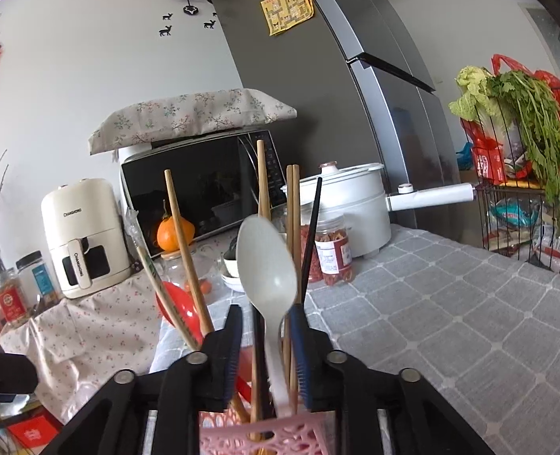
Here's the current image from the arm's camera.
Please tell me the depth of the holder @ [266, 454] as seen from the camera. Use inches. Digits only.

3.5

Please tell me the depth of the spot at [421, 101] as seen from the camera. Use inches. Digits only.

30.9

Please tell me the depth of the white plastic spoon @ [267, 272] as seen from the camera. Use inches. Digits only.

4.7

Please tell me the depth of the spot at [80, 210] as seen from the camera. Use inches. Digits only.

17.9

Please tell me the depth of the spot at [444, 78] as seen from the camera. Use inches. Digits only.

74.2

Please tell me the depth of the spot at [380, 286] as seen from the camera. Use inches. Digits only.

14.0

